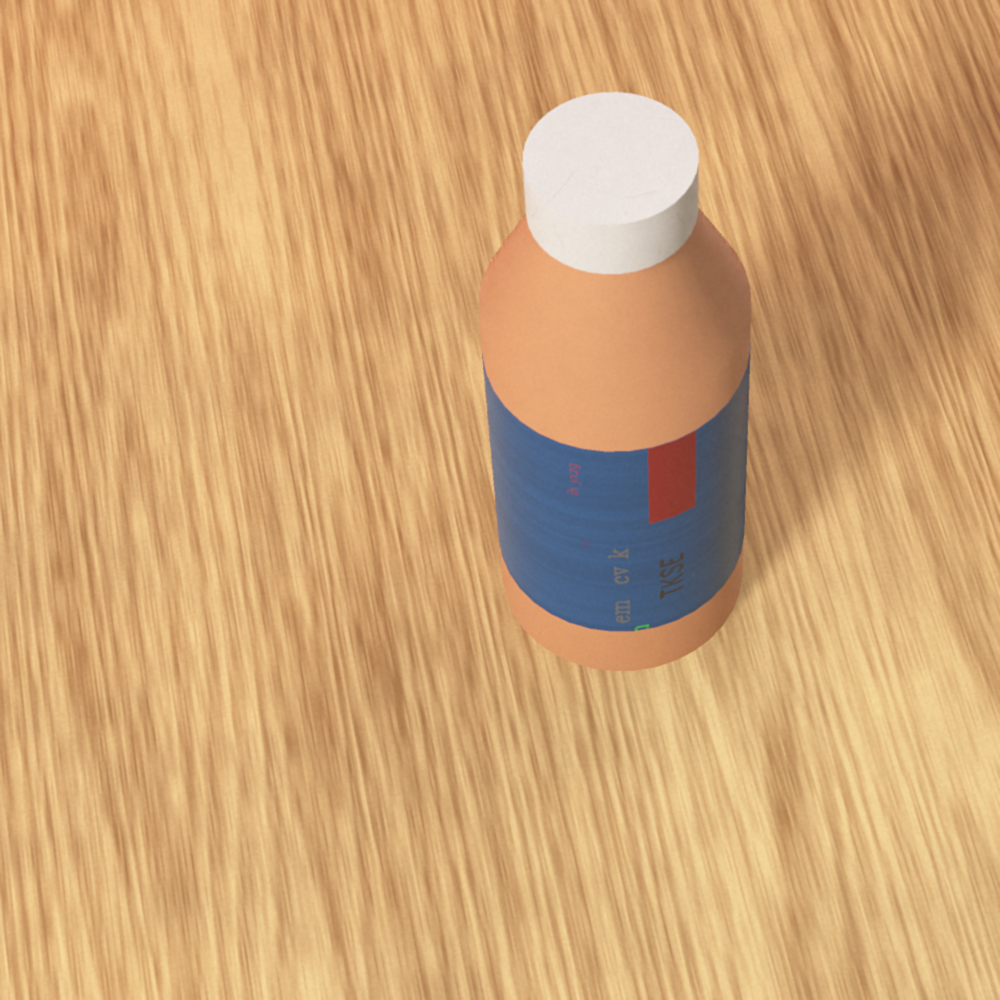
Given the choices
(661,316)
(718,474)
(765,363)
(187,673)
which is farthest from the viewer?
(765,363)

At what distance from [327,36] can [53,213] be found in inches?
3.16

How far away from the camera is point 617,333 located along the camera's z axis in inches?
19.79

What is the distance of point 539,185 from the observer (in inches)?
19.29

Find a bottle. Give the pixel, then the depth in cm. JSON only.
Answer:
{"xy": [617, 391], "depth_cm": 50.9}

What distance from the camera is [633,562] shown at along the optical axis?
55.0cm

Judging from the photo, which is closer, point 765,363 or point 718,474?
point 718,474

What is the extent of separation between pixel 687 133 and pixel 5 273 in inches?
8.33

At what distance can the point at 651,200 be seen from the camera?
48.7cm

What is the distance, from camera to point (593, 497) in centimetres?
53.3

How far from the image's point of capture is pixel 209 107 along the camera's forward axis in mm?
676

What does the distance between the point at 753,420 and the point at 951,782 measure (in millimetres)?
95

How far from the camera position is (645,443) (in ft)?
1.70

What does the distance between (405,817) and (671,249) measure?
0.14m

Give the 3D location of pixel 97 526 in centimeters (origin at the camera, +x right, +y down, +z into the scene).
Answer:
(-8.5, 0.6, 60.9)

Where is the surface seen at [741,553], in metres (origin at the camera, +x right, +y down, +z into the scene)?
(0.049, 0.011, 0.582)

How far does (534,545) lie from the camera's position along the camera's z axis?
0.56m

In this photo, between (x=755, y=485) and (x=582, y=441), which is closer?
(x=582, y=441)
